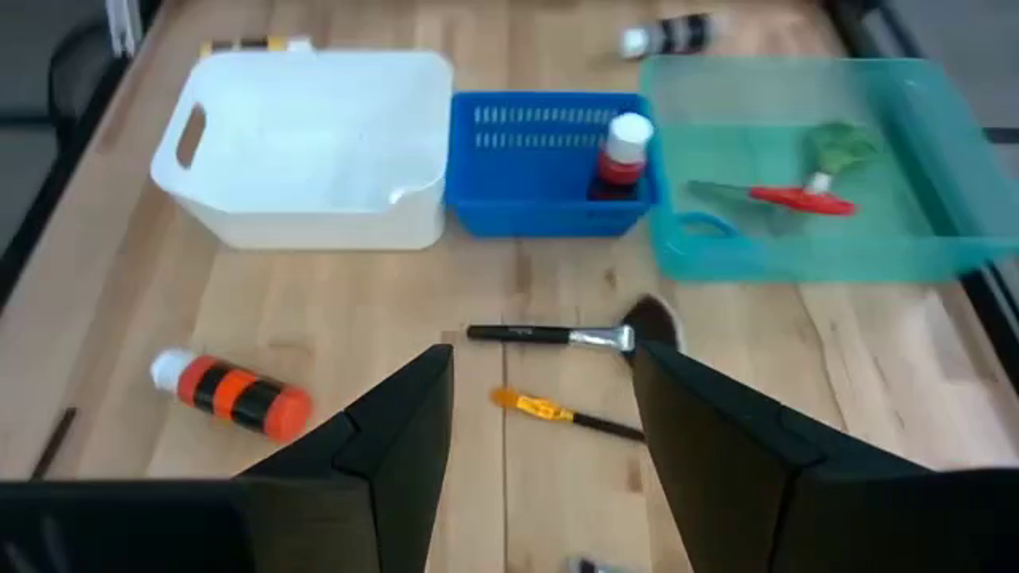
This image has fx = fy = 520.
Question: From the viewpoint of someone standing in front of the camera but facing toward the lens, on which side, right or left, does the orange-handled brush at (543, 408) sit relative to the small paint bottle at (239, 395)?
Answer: left

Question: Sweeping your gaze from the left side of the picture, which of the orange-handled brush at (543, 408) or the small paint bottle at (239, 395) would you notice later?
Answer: the orange-handled brush

